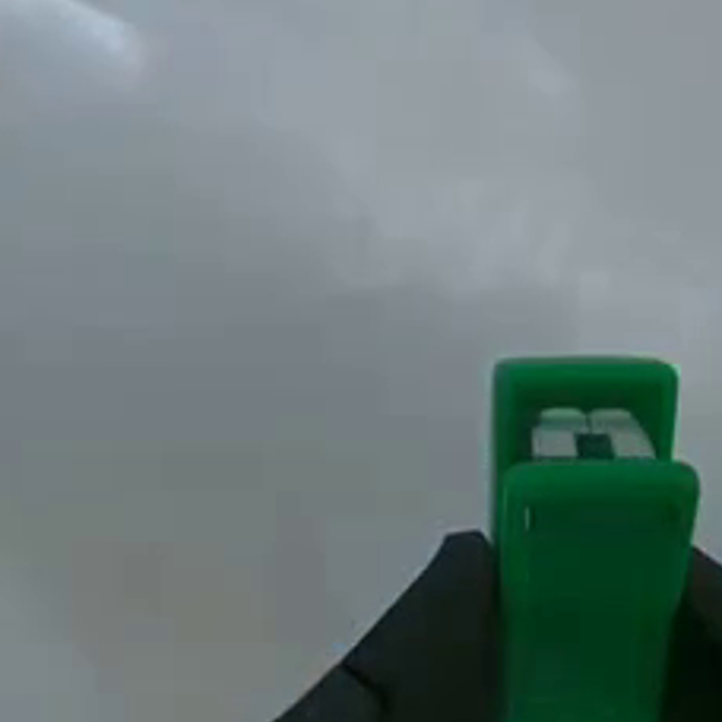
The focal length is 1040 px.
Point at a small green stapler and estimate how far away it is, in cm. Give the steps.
Pixel: (584, 558)
Edges: (498, 562), (688, 562)
Size in the image = 688 - 498 = 190 px
Real size ≈ 1.7 cm
Distance = focal length · real size / size in the image = 1040 · 1.7 / 190 = 9.3 cm
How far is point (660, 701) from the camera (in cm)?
9.4
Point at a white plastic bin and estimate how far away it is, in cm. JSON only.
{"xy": [99, 308], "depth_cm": 14.0}
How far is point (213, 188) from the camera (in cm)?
14.1
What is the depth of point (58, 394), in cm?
14.1
